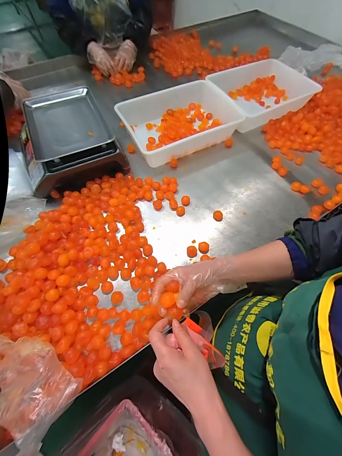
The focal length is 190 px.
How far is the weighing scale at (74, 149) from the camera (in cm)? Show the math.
Opposite edges: (23, 159), (114, 133)
Real size ≈ 33.1 cm
Size in the image = sqrt((114 - 23)^2 + (159 - 133)^2) = 95 px
Depth = focal length * real size / size in the image = 190 * 33.1 / 95 = 66.2 cm
